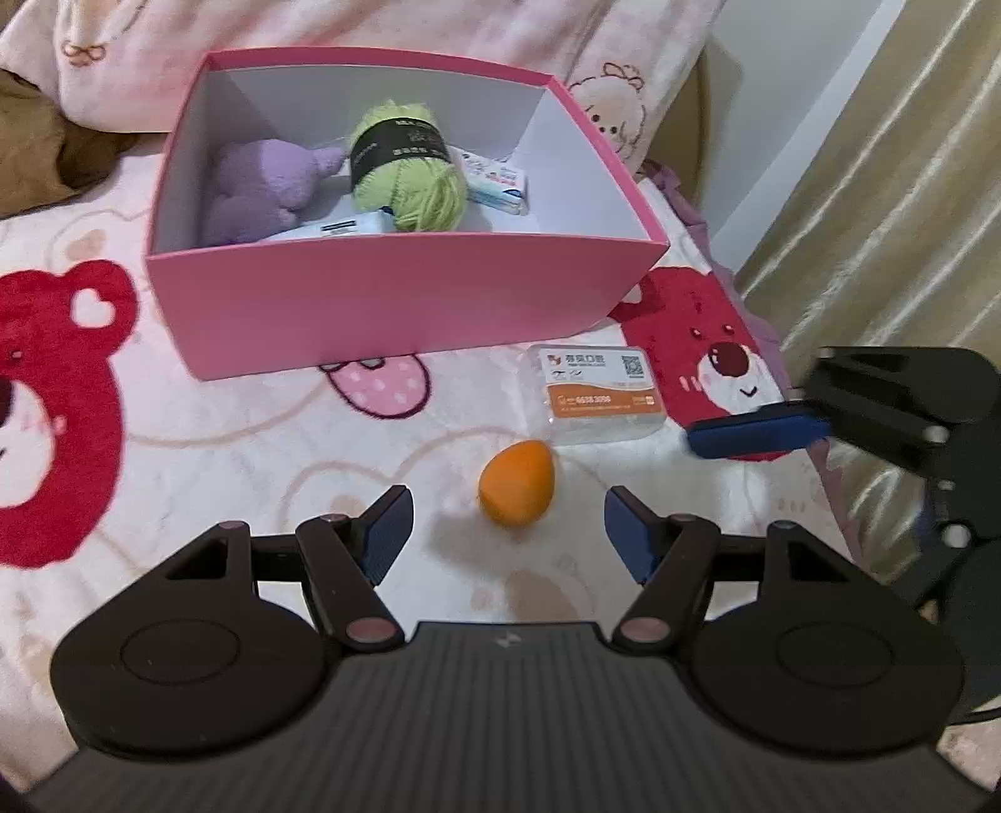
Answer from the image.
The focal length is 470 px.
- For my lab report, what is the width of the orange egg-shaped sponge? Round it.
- 0.04 meters
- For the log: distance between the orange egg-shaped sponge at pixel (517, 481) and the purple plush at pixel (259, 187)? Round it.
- 0.25 meters
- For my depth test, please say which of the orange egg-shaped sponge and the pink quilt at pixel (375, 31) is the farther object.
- the pink quilt
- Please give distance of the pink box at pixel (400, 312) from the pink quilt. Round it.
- 0.25 meters
